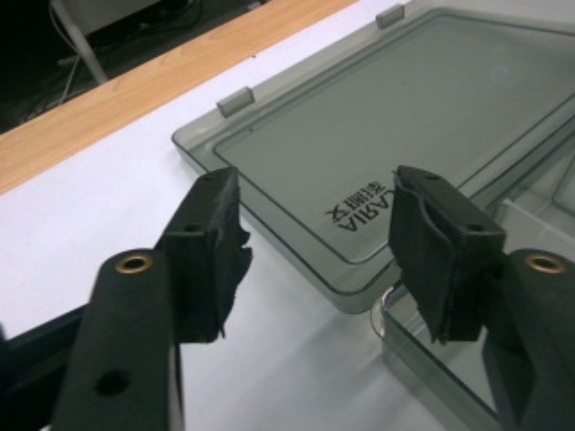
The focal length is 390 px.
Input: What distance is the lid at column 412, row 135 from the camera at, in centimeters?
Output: 18.1 cm
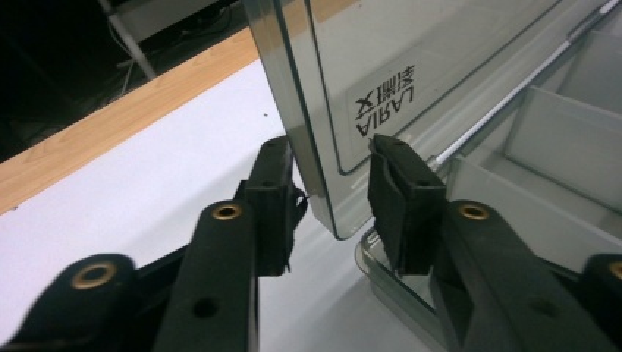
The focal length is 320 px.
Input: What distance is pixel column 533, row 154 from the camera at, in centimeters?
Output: 14.1 cm
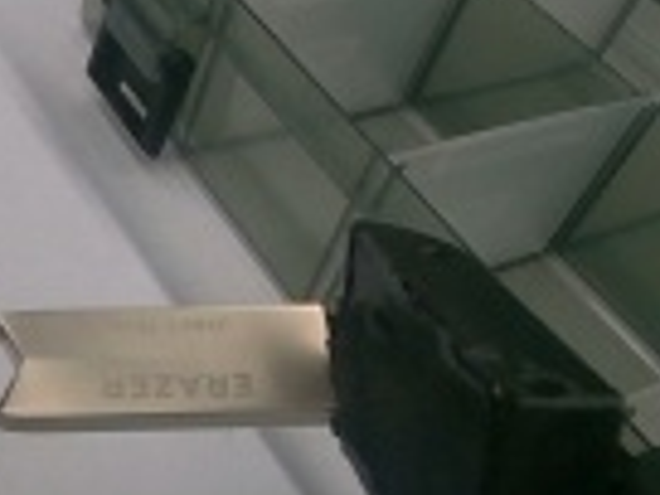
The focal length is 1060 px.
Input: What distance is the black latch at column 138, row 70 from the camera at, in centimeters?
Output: 21.1 cm
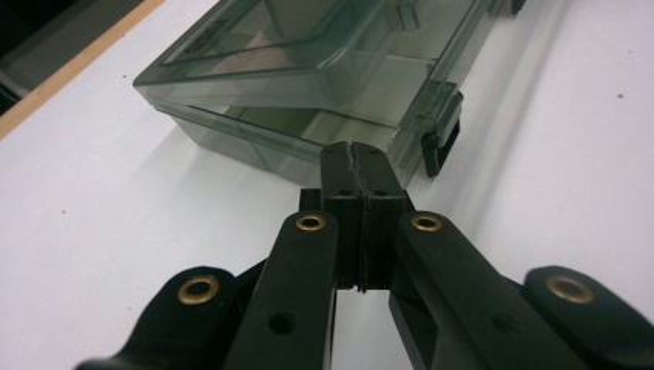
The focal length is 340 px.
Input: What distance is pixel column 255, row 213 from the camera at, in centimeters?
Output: 15.9 cm
